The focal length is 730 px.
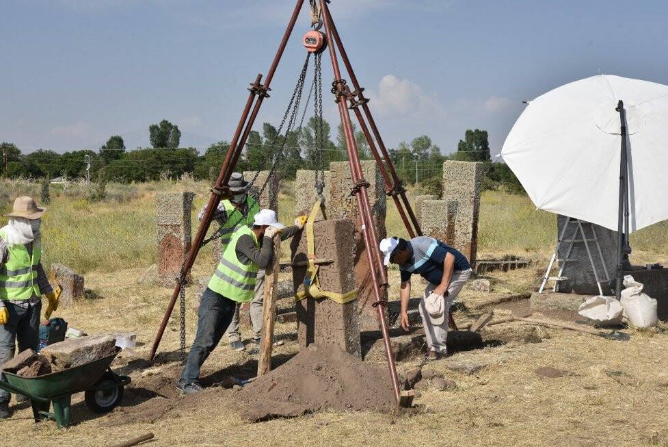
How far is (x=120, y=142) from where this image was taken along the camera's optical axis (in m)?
54.0

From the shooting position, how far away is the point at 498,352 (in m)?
7.63

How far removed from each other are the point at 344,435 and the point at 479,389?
171 cm

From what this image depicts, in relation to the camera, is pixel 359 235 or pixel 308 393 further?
pixel 359 235

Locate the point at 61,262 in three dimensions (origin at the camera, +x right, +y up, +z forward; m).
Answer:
(-5.34, -0.76, 14.27)

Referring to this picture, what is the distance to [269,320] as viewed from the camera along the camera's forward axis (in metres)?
6.80

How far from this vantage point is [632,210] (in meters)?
9.05

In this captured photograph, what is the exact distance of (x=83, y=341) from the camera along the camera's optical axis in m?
6.15

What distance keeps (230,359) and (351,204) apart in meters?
3.12

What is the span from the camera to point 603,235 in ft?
34.6

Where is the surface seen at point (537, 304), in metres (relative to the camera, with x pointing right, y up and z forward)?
(2.78, -1.10, 9.91)

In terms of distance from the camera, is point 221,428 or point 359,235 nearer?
point 221,428

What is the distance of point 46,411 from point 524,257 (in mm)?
11513

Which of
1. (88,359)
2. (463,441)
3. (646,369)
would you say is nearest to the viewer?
(463,441)

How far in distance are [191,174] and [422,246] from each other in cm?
2964

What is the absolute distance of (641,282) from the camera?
10369 mm

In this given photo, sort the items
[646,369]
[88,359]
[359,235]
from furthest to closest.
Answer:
[359,235] → [646,369] → [88,359]

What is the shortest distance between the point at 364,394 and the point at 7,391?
2.97 m

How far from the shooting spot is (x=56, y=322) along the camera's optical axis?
292 inches

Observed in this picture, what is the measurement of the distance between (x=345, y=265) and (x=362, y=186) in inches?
30.9

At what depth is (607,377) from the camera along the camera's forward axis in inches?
263

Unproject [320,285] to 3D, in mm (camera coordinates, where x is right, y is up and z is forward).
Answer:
(-130, -590, 6887)

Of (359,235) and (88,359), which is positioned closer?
(88,359)
